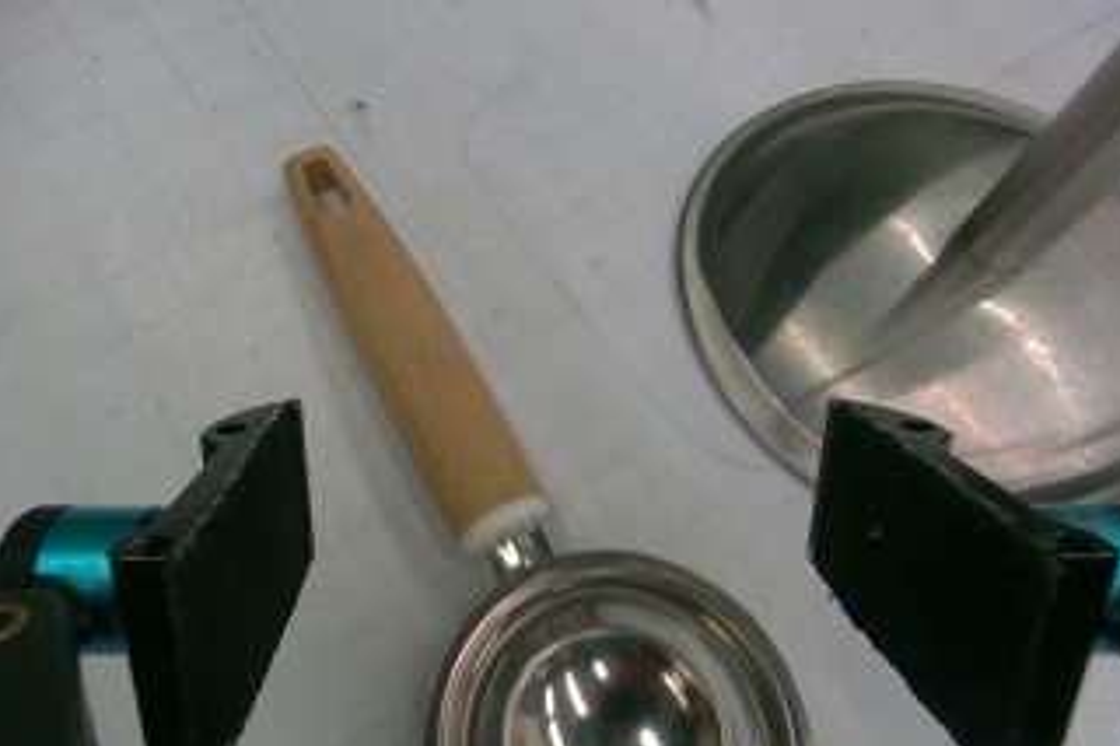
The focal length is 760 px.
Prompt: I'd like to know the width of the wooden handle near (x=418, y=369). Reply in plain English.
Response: The physical width of the wooden handle near (x=418, y=369) comes out to 22 millimeters.

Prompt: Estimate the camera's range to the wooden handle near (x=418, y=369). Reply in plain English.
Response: The wooden handle near (x=418, y=369) sits 171 millimeters from the camera.

